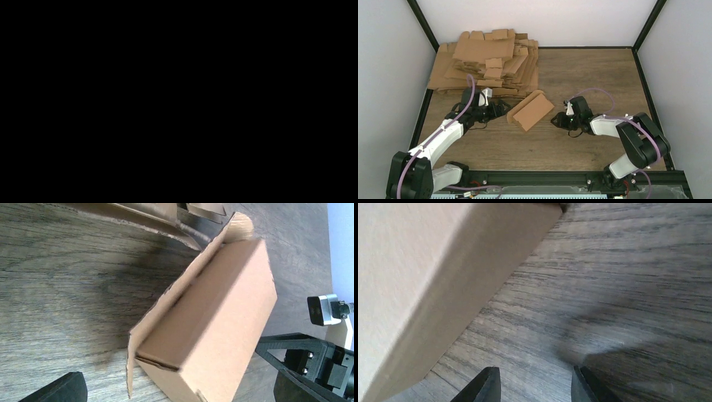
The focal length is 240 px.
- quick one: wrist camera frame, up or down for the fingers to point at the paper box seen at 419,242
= up
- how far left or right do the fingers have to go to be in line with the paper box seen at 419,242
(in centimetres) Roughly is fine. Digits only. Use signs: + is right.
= -4
